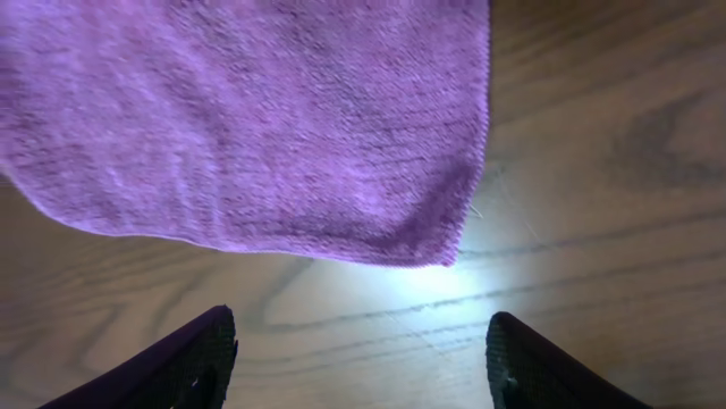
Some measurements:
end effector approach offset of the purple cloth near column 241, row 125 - 120 millimeters
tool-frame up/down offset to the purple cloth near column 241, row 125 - 28 millimeters up
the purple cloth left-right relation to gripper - Left
